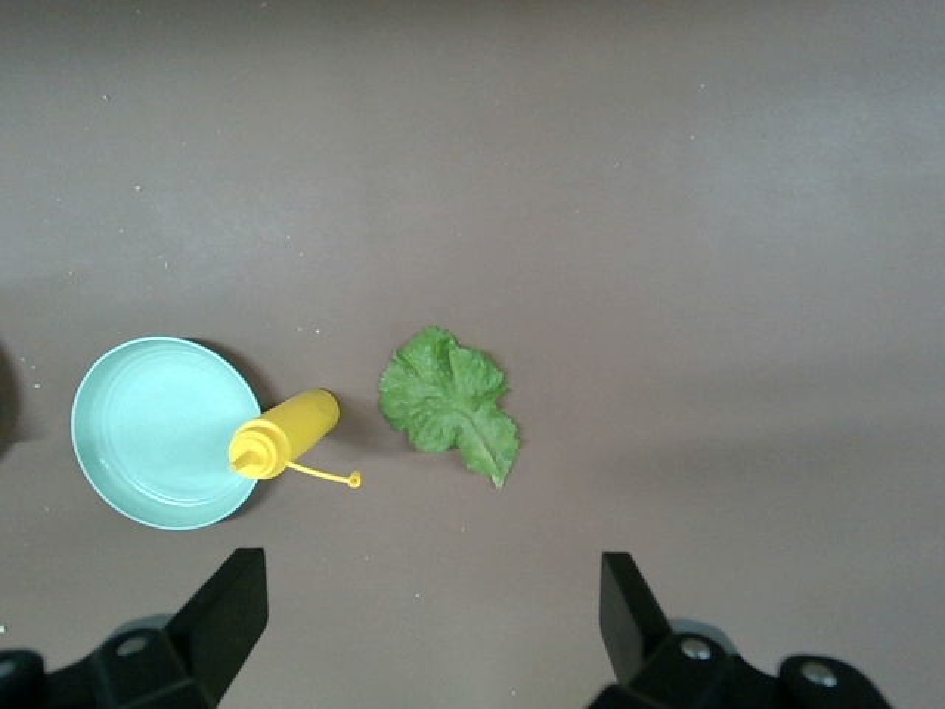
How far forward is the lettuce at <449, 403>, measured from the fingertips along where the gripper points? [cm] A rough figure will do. I'd say 39 cm.
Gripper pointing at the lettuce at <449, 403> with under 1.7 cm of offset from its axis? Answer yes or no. No.
